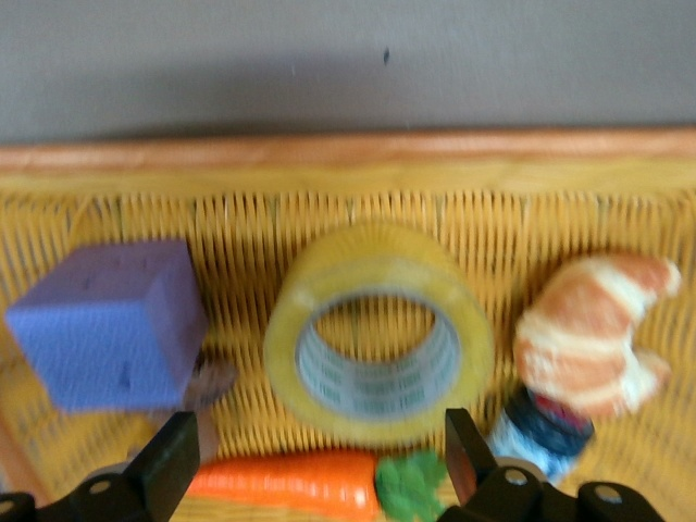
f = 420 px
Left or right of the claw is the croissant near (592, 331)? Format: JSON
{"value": "right"}
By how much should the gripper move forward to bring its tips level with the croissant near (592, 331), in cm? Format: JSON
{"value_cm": 4.1}
